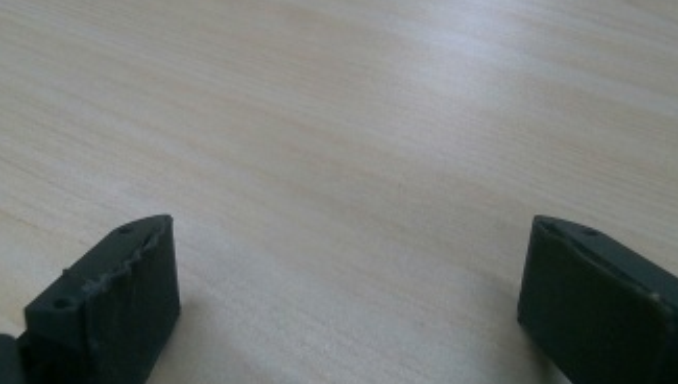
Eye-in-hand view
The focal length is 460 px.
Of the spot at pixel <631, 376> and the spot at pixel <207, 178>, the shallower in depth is the spot at pixel <631, 376>.
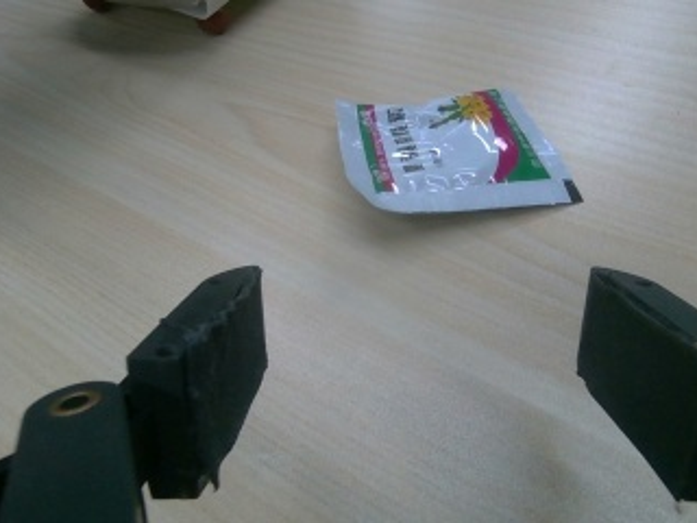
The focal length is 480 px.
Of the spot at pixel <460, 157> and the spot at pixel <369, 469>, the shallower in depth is the spot at pixel <369, 469>.
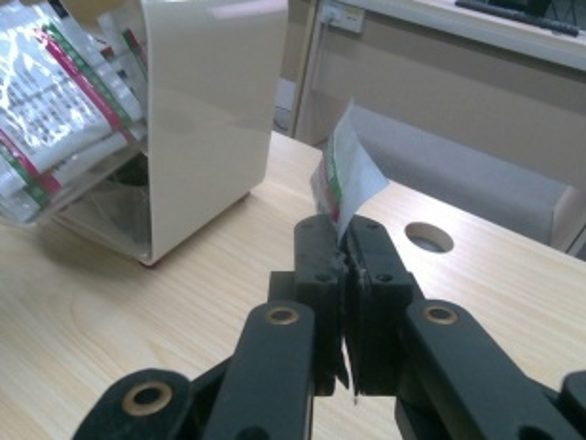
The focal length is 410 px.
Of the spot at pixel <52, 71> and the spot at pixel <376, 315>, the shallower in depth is the spot at pixel <376, 315>.
